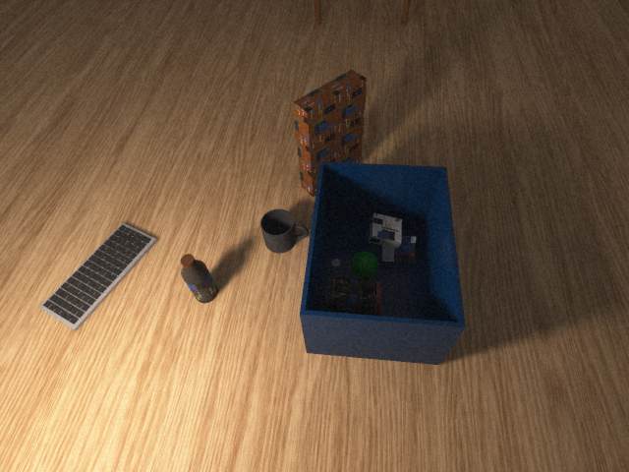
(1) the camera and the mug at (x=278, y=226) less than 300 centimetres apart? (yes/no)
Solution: yes
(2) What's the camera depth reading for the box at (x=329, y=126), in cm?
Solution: 101.8 centimetres, roughly.
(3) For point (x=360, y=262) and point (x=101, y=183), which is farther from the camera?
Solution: My answer is point (x=101, y=183).
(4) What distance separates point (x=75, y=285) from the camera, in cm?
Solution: About 101.9 centimetres.
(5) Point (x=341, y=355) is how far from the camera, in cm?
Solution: Point (x=341, y=355) sits about 89.8 centimetres away.
